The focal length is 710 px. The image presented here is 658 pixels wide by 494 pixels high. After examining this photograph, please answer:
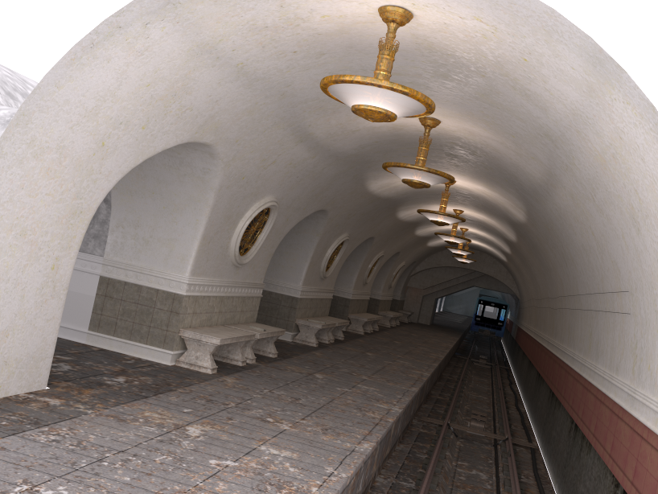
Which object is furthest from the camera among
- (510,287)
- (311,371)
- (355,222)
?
(510,287)

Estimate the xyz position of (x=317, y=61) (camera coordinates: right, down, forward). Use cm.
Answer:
(-12, -192, 748)

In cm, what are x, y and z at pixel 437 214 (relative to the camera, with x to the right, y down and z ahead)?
(214, -64, 1404)

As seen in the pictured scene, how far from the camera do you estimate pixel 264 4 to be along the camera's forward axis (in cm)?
604

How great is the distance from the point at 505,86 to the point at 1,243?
15.8ft

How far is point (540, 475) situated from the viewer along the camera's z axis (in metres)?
12.2

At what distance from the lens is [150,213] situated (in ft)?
32.4

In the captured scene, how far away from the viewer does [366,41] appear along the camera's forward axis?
6.98 metres

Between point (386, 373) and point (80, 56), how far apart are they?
935 centimetres

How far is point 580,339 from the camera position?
37.4 ft

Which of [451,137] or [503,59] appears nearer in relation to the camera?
[503,59]

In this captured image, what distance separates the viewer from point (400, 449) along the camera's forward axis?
39.5 ft

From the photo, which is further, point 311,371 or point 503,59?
point 311,371

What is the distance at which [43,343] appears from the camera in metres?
6.91

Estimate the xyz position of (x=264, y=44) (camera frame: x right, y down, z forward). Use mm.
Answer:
(-606, -1901, 6812)

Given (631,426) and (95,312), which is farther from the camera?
(95,312)

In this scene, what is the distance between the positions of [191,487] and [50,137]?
308cm

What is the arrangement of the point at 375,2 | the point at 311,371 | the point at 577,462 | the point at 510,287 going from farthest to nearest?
the point at 510,287 > the point at 311,371 > the point at 577,462 > the point at 375,2

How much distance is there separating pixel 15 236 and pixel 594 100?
488 cm

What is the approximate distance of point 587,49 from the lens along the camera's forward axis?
4.85 metres

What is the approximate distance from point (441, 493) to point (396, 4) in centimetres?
695

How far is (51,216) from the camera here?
6546mm

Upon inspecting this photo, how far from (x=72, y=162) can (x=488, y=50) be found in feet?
12.5
